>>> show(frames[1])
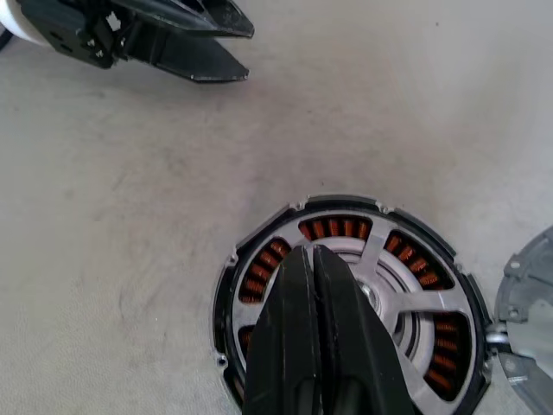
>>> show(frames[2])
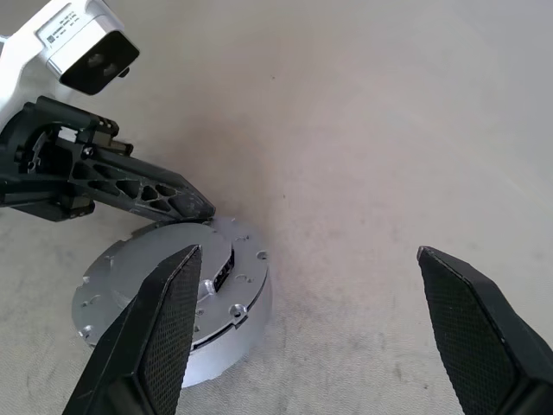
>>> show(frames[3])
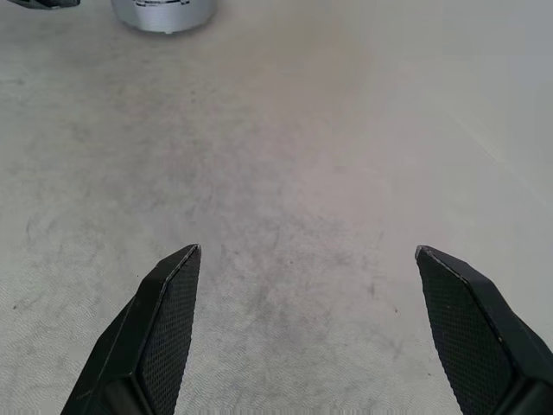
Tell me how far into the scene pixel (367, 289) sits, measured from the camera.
191 millimetres.

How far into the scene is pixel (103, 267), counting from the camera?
186 millimetres.

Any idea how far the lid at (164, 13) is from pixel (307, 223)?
226 millimetres.

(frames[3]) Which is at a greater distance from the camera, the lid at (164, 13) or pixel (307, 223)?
The lid at (164, 13).

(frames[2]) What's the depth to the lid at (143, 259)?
151 millimetres.

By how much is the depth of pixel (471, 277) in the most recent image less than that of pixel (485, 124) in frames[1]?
123 millimetres.

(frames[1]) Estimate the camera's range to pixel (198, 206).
166 millimetres.

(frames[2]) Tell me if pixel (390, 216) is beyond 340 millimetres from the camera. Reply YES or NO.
NO.

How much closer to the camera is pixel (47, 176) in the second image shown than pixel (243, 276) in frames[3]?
35 millimetres.

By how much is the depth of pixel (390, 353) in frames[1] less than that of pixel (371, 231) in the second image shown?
152 millimetres.

